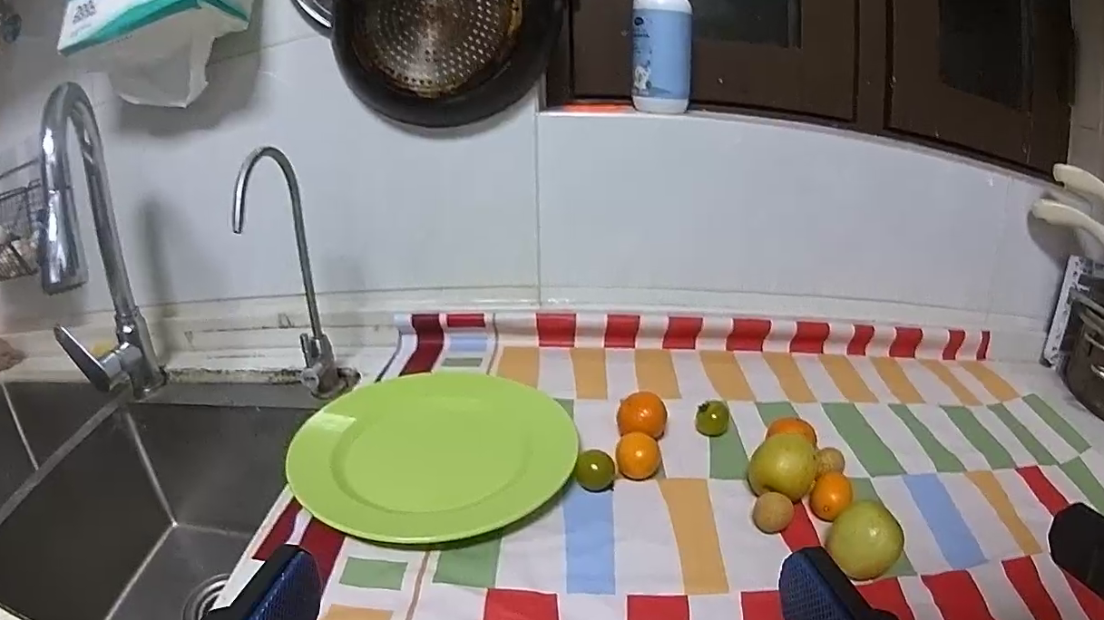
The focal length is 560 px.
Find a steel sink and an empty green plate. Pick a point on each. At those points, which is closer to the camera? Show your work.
Steel sink: at (85, 500), depth ≈ 47.2 cm
Empty green plate: at (432, 458), depth ≈ 41.7 cm
Depths: 41.7 < 47.2
Closer: empty green plate
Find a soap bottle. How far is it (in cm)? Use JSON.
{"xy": [661, 38], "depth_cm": 46.0}
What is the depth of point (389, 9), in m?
0.411
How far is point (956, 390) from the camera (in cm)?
50.6
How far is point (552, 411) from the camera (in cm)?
45.1
